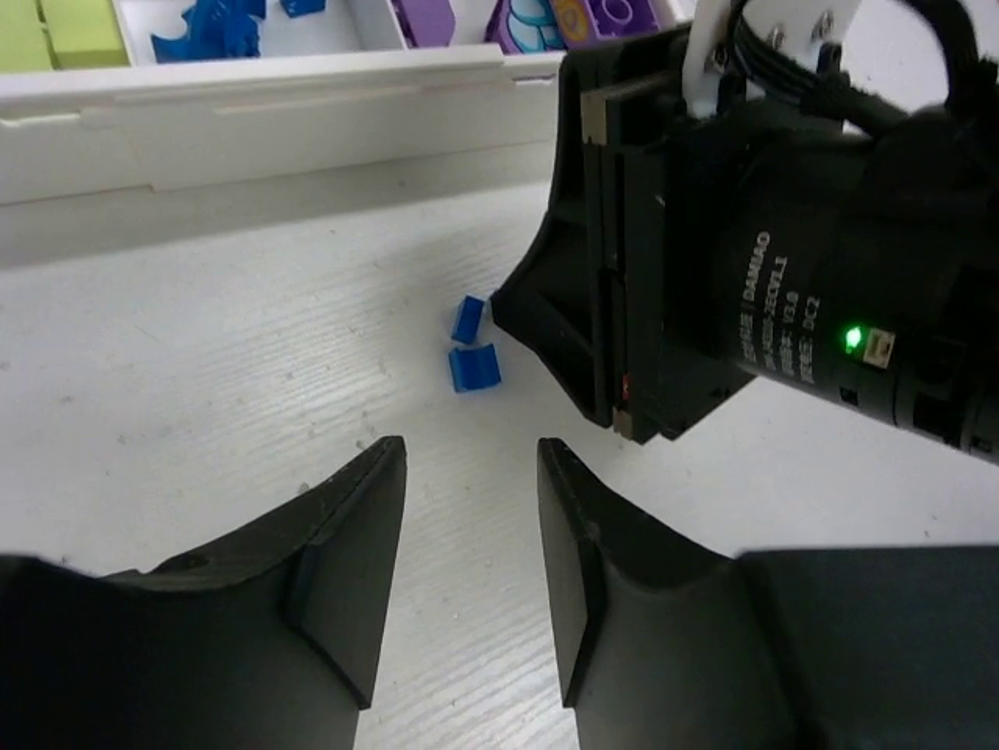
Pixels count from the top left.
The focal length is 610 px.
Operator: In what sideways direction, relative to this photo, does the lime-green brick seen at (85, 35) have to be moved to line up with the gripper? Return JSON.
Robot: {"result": "right"}
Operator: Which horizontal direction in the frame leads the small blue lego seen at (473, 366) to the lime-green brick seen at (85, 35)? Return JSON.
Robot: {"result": "left"}
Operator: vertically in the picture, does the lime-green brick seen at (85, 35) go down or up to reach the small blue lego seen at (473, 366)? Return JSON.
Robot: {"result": "down"}
